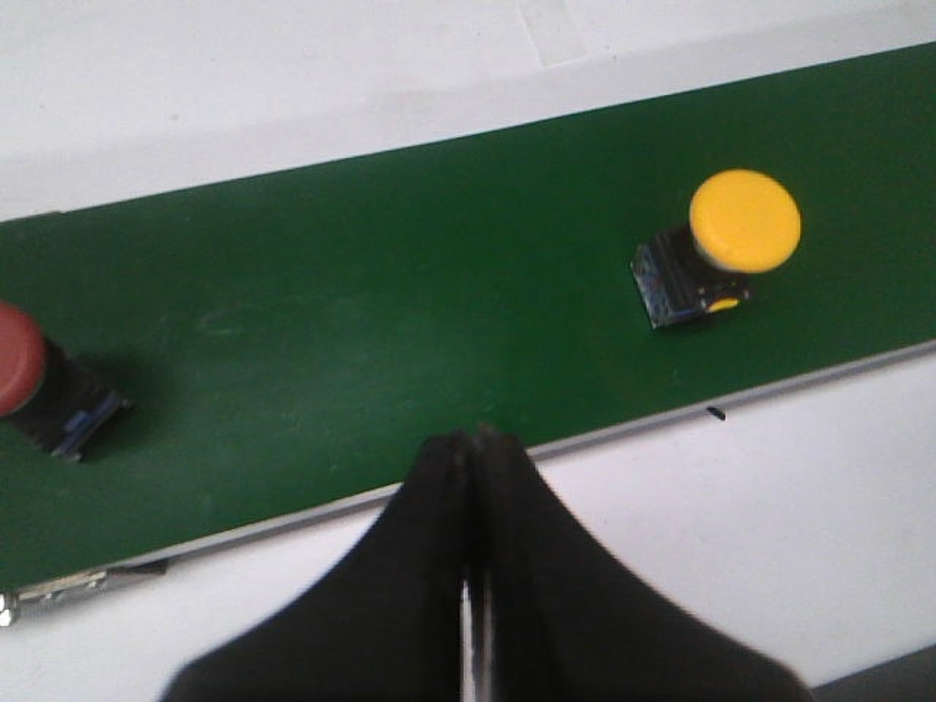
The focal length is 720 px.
The camera sees the red button at column 21, row 335 at a depth of twenty-two centimetres.
The real width of the round yellow-capped push button at column 746, row 225 is roughly four centimetres.
The distance from the round yellow-capped push button at column 746, row 225 to the red button at column 21, row 335 is twenty-four centimetres.
